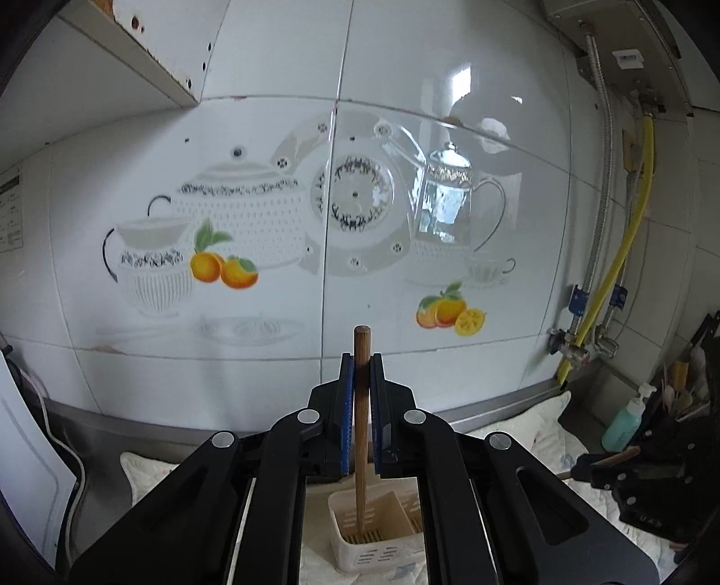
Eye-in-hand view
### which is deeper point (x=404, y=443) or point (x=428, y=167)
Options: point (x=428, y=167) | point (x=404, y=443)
point (x=428, y=167)

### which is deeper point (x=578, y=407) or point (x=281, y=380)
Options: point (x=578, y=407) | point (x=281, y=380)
point (x=578, y=407)

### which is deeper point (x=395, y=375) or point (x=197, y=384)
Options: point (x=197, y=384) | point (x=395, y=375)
point (x=395, y=375)

